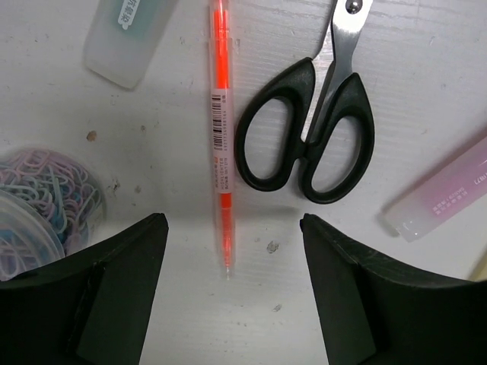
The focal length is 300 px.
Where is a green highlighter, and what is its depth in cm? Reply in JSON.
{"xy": [126, 34], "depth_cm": 11.7}
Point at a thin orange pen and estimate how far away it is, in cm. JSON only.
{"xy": [221, 137], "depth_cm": 13.6}
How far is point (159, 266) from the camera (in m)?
0.139
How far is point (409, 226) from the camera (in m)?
0.157
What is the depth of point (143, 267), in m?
0.118
